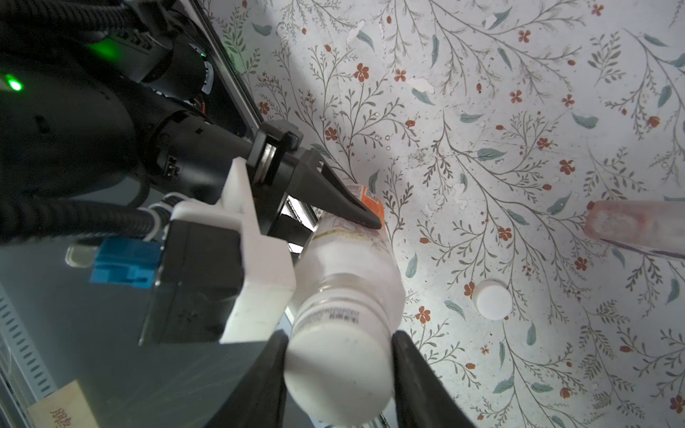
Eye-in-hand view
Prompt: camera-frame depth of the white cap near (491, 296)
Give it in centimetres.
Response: The white cap near (491, 296) sits about 27.5 cm away.

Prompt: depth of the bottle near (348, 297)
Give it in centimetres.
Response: The bottle near (348, 297) sits about 9.1 cm away.

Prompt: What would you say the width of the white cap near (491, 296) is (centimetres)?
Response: roughly 4.0 cm

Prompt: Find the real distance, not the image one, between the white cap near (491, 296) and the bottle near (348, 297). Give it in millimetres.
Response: I get 259 mm.

